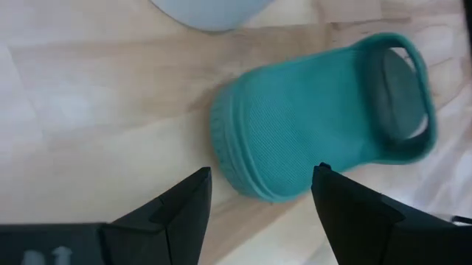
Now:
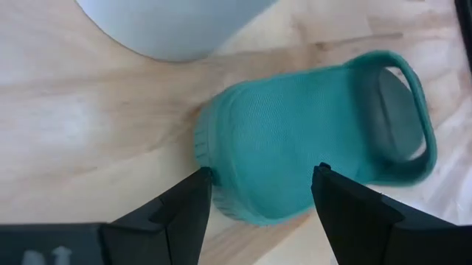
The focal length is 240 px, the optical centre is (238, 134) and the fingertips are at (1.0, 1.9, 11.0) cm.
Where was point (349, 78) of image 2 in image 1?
[356, 59]
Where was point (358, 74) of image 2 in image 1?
[365, 55]
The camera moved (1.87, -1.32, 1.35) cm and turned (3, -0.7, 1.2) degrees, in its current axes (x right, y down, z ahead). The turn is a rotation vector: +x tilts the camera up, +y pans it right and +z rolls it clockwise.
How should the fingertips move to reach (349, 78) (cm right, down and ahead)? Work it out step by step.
Match in image 1: (356, 59)
Lens distortion: small
With the camera's turn undone = (356, 59) rotated by (-3, 0.7, -1.2) degrees = (356, 70)
Parallax in y = 70 - 78 = -8 px, too small to triangulate
Depth by eye: about 18.6 cm
Right of the camera = (x - centre x) * depth / focal length = (349 - 238) * 18.6 / 240 = 8.6 cm
Down from the camera = (y - centre y) * depth / focal length = (78 - 134) * 18.6 / 240 = -4.3 cm
Offset = (right, down, depth) - fingertips = (8.6, -4.3, 18.6) - (1.0, 1.9, 11.0) = (7.6, -6.2, 7.6) cm
Between the fingers? no
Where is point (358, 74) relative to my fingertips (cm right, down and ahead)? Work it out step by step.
Match in image 1: (365, 55)
Lens distortion: small
With the camera's turn undone = (365, 55) rotated by (-3, 0.7, -1.2) degrees = (365, 66)
Parallax in y = 66 - 74 = -8 px, too small to triangulate
Depth by eye: about 19.1 cm
Right of the camera: about 9.7 cm
Down from the camera: about -4.9 cm
Offset = (right, down, depth) - fingertips = (9.7, -4.9, 19.1) - (1.0, 1.9, 11.0) = (8.7, -6.8, 8.1) cm
Between the fingers? no
